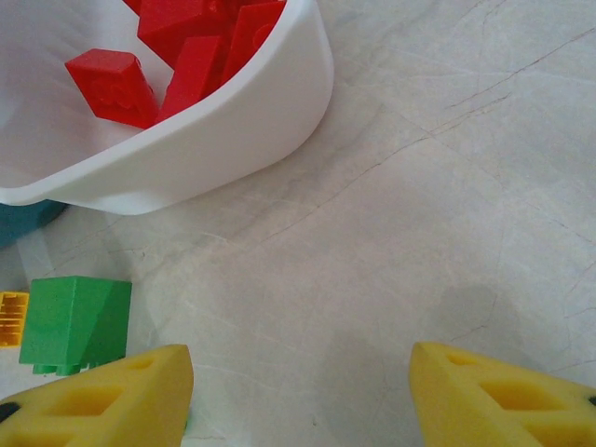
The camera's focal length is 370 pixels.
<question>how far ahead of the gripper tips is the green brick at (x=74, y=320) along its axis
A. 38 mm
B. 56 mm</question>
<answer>B.</answer>
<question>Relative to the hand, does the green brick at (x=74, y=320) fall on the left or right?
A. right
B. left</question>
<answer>B.</answer>
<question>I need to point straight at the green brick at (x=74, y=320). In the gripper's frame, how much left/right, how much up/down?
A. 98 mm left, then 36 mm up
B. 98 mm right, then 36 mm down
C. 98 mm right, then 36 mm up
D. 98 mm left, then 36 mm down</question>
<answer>D.</answer>
